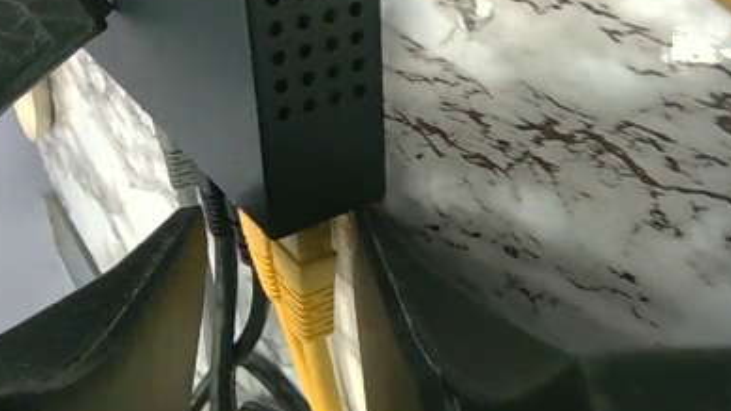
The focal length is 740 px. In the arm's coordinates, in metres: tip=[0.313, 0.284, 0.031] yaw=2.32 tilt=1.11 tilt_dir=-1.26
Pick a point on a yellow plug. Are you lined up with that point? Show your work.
Yellow plug: pixel (309, 279)
Spot straight below the gripper: (278, 224)
Gap right in the image ≈ 0.006 m
Gap up in the image ≈ -0.011 m
Image right, in the arm's axes = (cos(yaw), sin(yaw)) = (cos(2.32), sin(2.32)) = (-0.681, 0.732)
Image up, in the arm's axes = (-sin(yaw), cos(yaw)) = (-0.732, -0.681)
Move = gap right × image right + gap up × image up = 0.006 × (-0.681, 0.732) + (-0.011) × (-0.732, -0.681) = (0.004, 0.012) m
Target = tip + move = (0.313, 0.284) + (0.004, 0.012) = (0.317, 0.296) m
Distance to move = √(0.004² + 0.012²) = 0.013 m
Lined up (within 0.02 m)? 0.013 < 0.02, so yes
